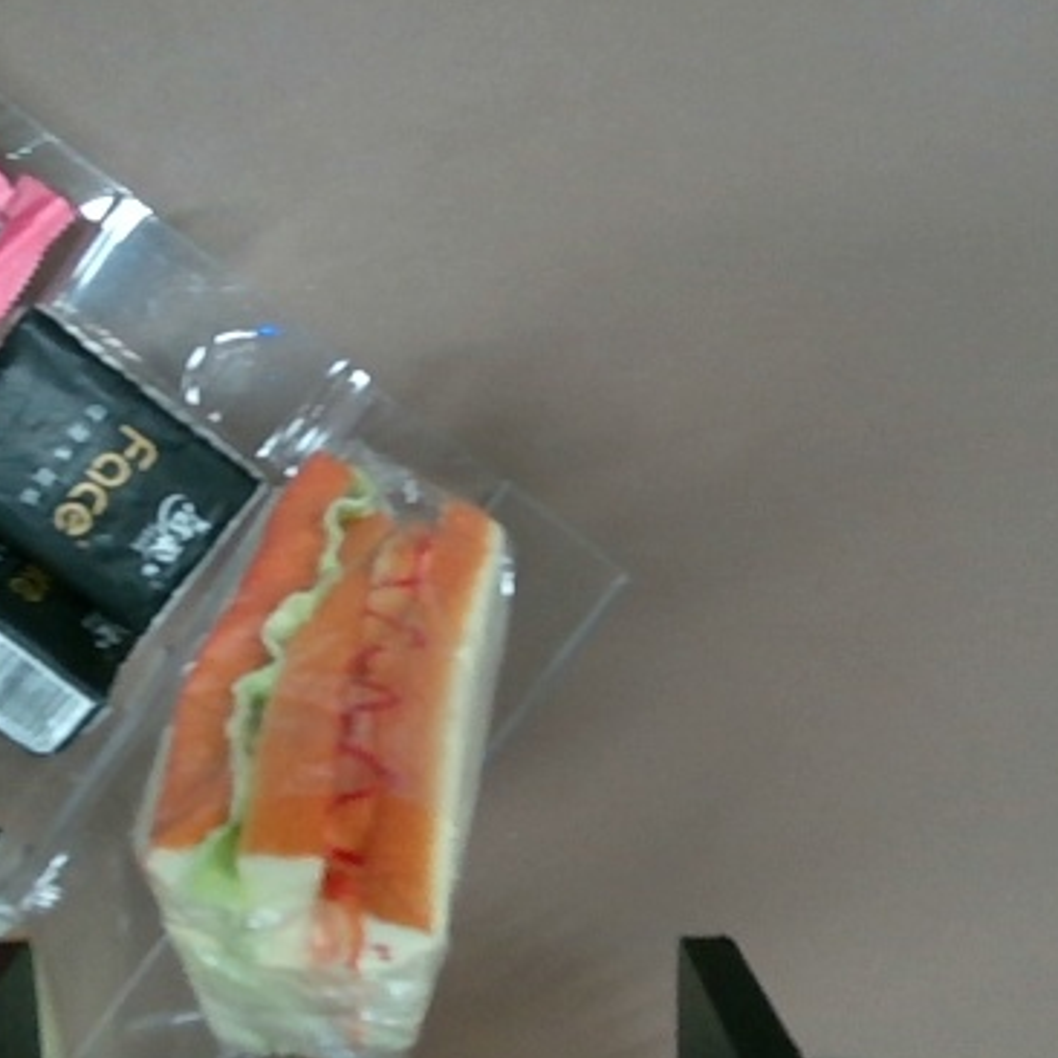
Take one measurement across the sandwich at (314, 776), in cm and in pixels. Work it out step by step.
Physical size ≈ 11.8 cm
Endpoints: (261, 1051), (372, 477)
Apparent size = √((372 − 261)² + (1051 − 477)²) = 585 px
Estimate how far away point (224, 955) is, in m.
0.182
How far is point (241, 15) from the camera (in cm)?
37.2
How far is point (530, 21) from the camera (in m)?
0.383
